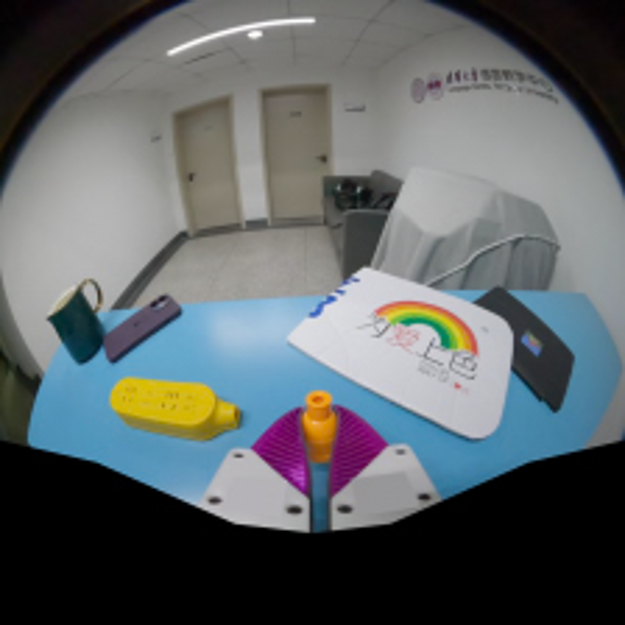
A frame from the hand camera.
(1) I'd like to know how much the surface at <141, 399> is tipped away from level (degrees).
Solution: Approximately 2 degrees.
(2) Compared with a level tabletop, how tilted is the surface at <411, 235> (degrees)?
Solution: Approximately 84 degrees.
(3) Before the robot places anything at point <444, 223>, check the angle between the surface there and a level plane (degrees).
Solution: Approximately 37 degrees.
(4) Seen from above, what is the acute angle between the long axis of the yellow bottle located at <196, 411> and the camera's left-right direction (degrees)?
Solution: Approximately 3 degrees.
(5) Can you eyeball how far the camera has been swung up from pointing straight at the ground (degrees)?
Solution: Approximately 51 degrees.
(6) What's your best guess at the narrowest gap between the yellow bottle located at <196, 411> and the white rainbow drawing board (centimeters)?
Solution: Approximately 11.1 centimetres.
